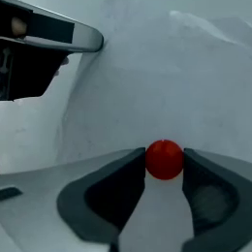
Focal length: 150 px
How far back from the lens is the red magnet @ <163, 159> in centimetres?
10.4cm.
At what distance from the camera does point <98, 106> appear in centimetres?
18.2cm.
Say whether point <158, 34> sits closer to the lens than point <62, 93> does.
Yes.
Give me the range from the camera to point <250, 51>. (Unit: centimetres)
9.0cm.
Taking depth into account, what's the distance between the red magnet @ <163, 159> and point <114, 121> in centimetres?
8.1cm.
